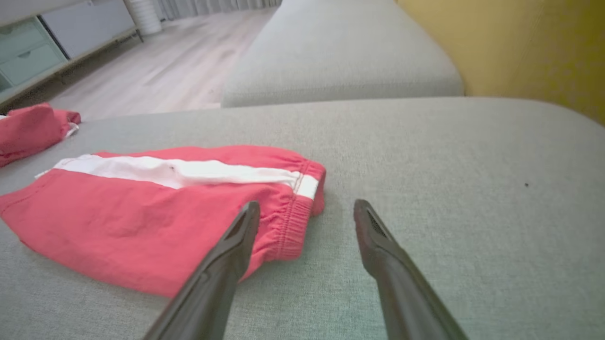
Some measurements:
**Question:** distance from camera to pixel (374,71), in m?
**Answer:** 0.482

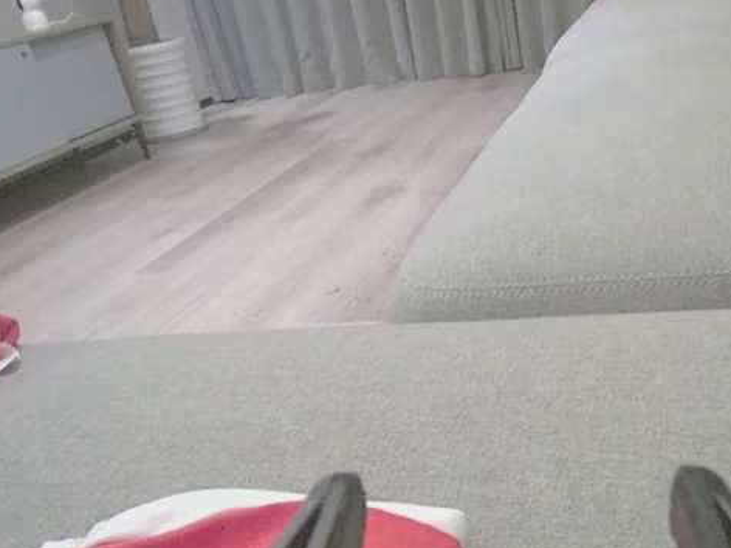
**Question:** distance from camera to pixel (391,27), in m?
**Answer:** 3.917

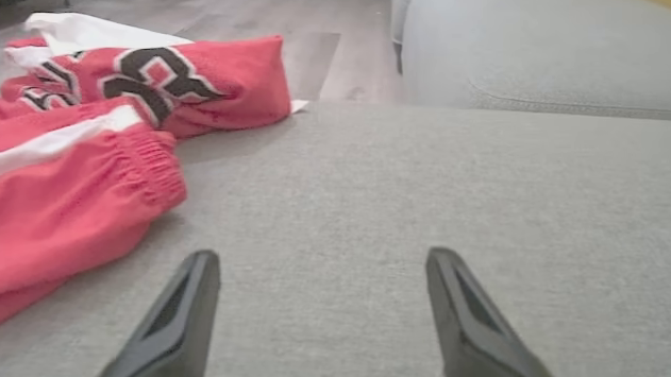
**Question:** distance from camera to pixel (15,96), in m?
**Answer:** 0.367

